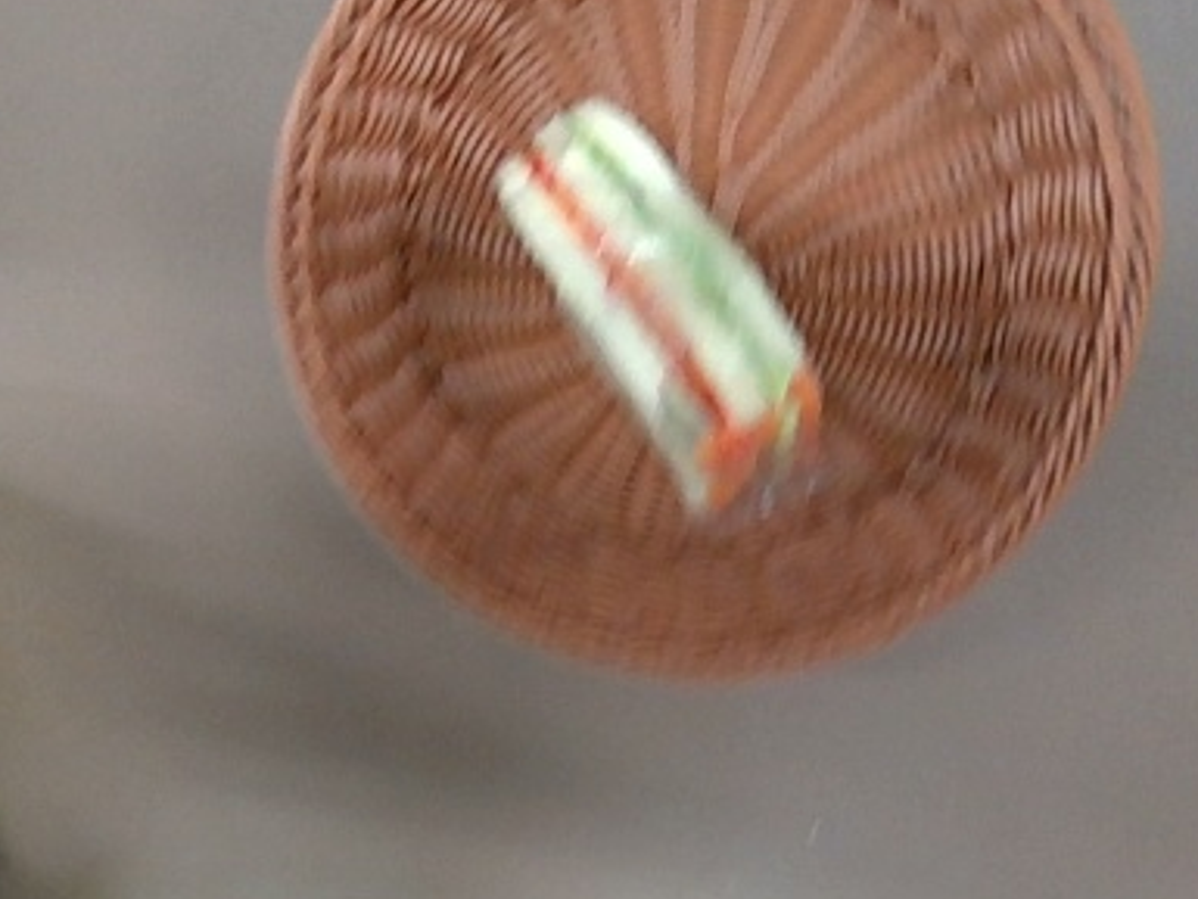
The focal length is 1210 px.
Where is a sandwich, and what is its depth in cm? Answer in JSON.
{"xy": [655, 306], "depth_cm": 36.5}
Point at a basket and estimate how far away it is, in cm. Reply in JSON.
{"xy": [452, 483], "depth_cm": 47.6}
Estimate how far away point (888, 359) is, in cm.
44.6
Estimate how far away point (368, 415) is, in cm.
45.7
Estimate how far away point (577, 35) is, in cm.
41.6
